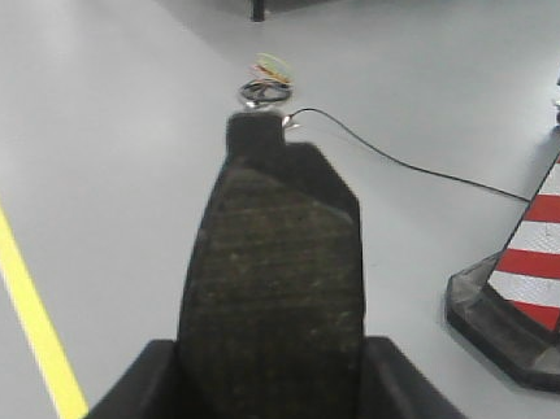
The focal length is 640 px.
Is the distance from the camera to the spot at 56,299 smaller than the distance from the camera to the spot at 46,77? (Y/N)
Y
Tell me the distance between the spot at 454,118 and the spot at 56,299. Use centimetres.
150 cm
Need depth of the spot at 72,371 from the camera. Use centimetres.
137 cm
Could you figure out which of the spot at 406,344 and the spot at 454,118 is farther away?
the spot at 454,118
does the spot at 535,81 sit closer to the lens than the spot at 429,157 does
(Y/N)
N
